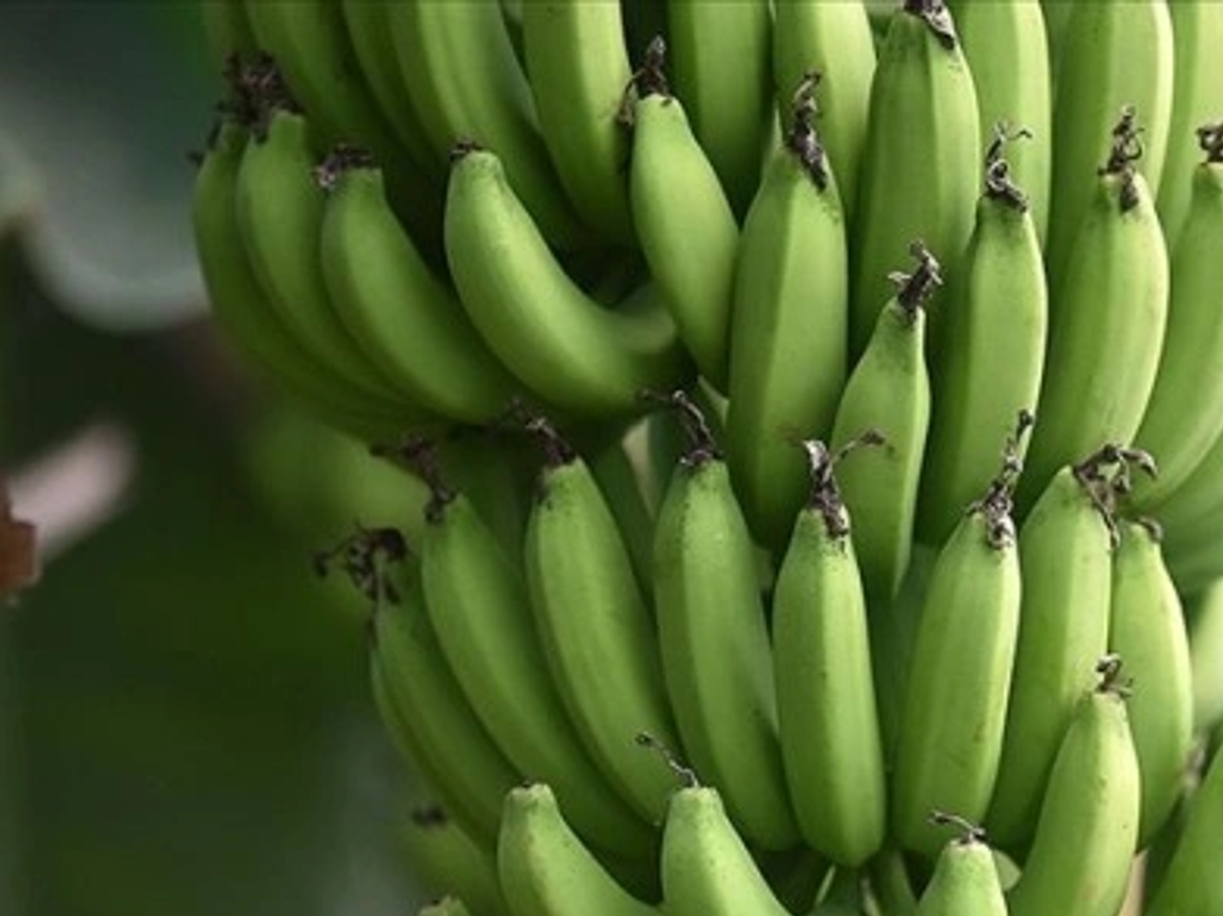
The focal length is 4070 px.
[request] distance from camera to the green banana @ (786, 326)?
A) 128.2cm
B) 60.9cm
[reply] A)
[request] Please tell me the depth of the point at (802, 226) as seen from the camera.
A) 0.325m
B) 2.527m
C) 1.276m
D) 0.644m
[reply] C)
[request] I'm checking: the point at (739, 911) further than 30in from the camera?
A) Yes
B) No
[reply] A)
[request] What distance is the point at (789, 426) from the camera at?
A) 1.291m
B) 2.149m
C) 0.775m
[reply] A)
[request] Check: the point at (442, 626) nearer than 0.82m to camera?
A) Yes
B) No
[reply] B)
